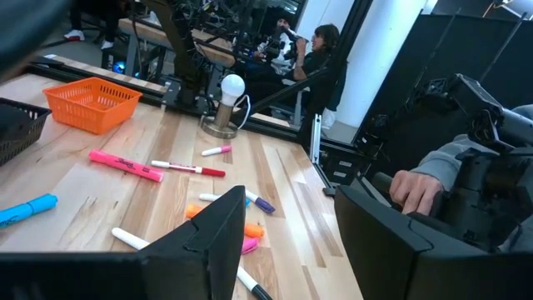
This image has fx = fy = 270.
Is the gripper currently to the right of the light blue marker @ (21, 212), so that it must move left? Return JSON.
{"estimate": true}

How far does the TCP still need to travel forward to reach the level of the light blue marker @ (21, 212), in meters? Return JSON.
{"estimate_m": 0.16}

